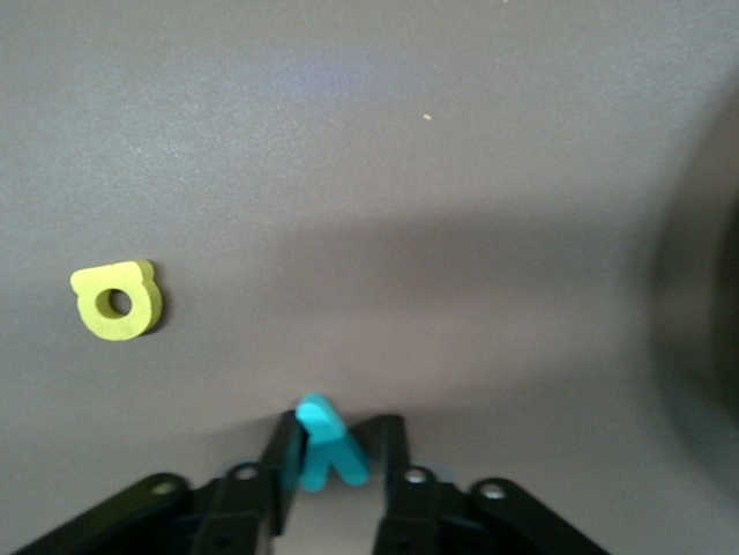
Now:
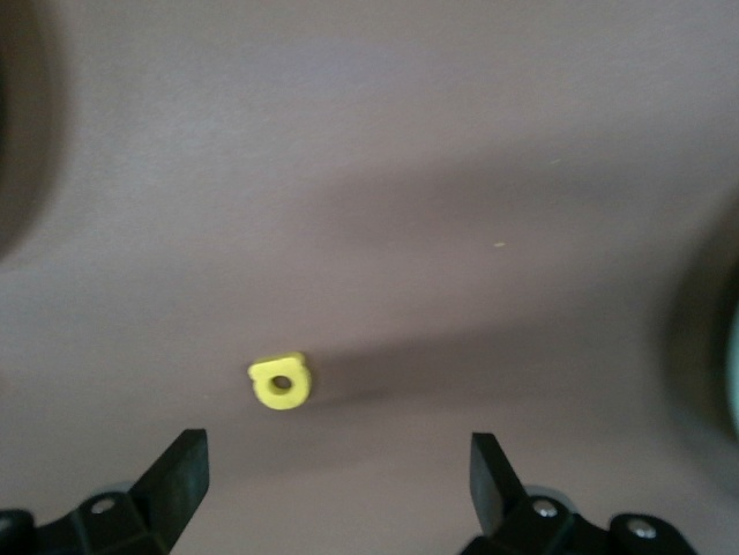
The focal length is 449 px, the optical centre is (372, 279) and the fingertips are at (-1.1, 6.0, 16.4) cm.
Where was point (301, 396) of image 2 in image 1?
[143, 322]
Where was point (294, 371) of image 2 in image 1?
[135, 284]
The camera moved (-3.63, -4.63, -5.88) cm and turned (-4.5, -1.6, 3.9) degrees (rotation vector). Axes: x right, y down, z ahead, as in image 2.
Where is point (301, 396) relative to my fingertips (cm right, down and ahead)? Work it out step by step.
Match in image 1: (143, 322)
Lens distortion: small
Without the rotation = (143, 322) rotated by (4.5, 1.6, -3.9) degrees = (162, 301)
Shift in x = 162 - 301 = -139 px
Pixels from centre = 162 - 372 = -210 px
Depth = (focal length · move right - pixels from centre · move ahead) / shift = (449 · (-3.63) - (-210) · (-5.88)) / (-139) = (-1629.87 - 1234.8) / (-139) = -2864.67 / (-139) = 20.6 cm
Right of the camera = (x - centre x) · depth / focal length = (301 - 372) · 20.6 / 449 = -3.3 cm
Down from the camera = (y - centre y) · depth / focal length = (396 - 279) · 20.6 / 449 = 5.4 cm
Offset = (right, down, depth) - fingertips = (-3.3, 5.4, 20.6) - (-1.1, 6.0, 16.4) = (-2.2, -0.6, 4.2) cm
Would closing now pinch that exact spot? no
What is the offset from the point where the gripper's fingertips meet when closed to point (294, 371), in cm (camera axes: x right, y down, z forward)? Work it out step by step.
Match in image 1: (135, 284)
Lens distortion: small
Without the rotation = (135, 284) rotated by (4.5, 1.6, -3.9) degrees = (150, 264)
Shift in x = 150 - 294 = -144 px
Pixels from centre = 150 - 372 = -222 px
Depth = (focal length · move right - pixels from centre · move ahead) / shift = (449 · (-3.63) - (-222) · (-5.88)) / (-144) = (-1629.87 - 1305.36) / (-144) = -2935.23 / (-144) = 20.4 cm
Right of the camera = (x - centre x) · depth / focal length = (294 - 372) · 20.4 / 449 = -3.5 cm
Down from the camera = (y - centre y) · depth / focal length = (371 - 279) · 20.4 / 449 = 4.2 cm
Offset = (right, down, depth) - fingertips = (-3.5, 4.2, 20.4) - (-1.1, 6.0, 16.4) = (-2.4, -1.8, 4.0) cm
Would closing now pinch that exact spot? no
